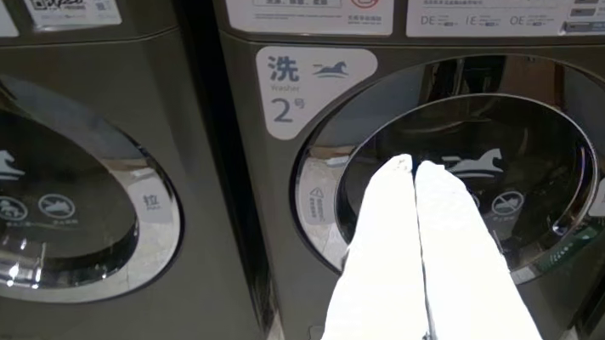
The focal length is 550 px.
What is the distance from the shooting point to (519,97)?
74.4 cm

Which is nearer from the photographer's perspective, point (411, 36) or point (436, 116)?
point (411, 36)

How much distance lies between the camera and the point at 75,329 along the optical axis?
1231mm

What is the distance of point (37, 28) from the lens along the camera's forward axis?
0.710m

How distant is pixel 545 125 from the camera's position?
0.783 m

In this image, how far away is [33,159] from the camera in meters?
0.891

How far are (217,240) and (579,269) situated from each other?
688 mm

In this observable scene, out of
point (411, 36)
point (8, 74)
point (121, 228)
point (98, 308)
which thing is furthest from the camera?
point (98, 308)

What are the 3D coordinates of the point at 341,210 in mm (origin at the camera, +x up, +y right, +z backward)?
(-66, 64, -915)

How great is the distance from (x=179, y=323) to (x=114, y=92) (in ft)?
2.012

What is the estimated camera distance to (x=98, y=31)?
715 mm

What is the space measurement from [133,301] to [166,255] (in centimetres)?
18.4

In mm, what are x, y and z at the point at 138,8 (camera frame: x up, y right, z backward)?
(187, -189, -699)

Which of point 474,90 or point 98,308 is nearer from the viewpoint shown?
point 474,90

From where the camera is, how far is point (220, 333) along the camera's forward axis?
4.123ft

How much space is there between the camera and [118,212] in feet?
3.174

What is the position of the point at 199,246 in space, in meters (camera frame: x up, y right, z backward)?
(-0.138, -0.183, -1.031)

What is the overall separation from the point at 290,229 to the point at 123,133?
306mm

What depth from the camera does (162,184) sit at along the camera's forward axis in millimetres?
908

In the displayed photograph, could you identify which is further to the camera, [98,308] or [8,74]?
[98,308]

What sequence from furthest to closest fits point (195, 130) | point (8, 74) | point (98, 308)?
point (98, 308) > point (195, 130) > point (8, 74)

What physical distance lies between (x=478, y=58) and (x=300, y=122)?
0.252 meters

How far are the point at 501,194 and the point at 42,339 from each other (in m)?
1.030
